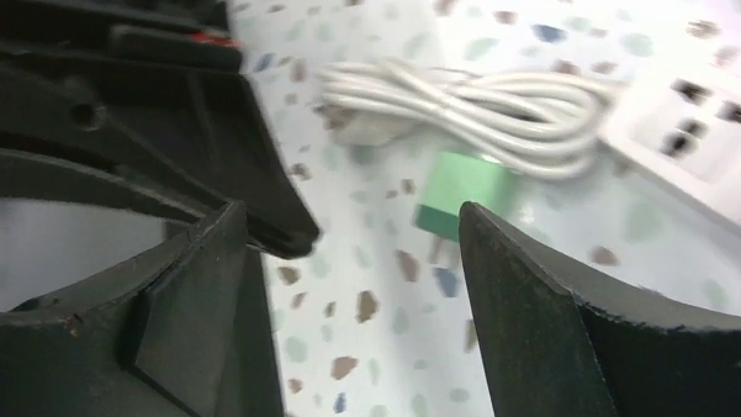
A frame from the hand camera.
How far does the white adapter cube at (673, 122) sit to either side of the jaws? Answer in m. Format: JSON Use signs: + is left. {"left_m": -0.132}
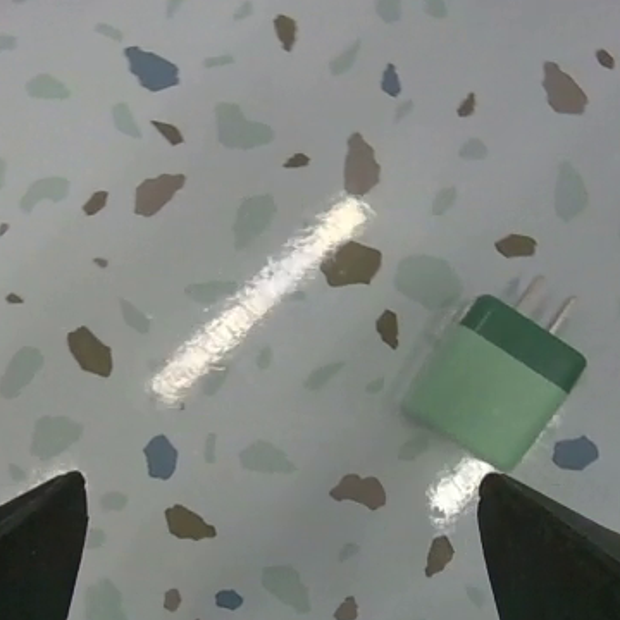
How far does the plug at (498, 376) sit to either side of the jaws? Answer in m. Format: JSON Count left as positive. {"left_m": -0.067}
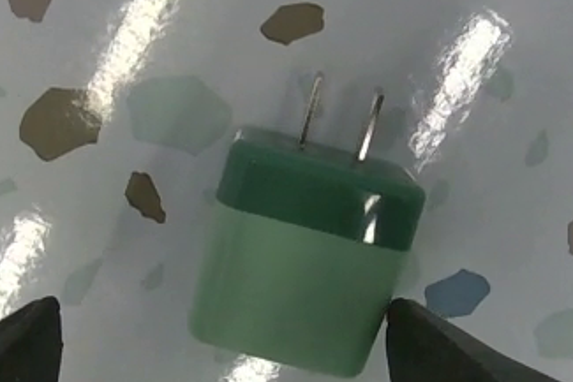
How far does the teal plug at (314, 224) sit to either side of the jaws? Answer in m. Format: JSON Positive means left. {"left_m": -0.018}
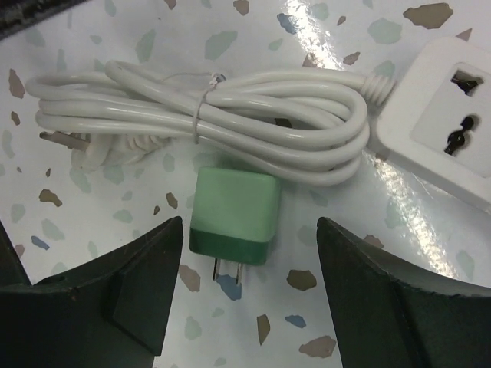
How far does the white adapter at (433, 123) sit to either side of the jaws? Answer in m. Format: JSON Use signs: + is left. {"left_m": -0.073}
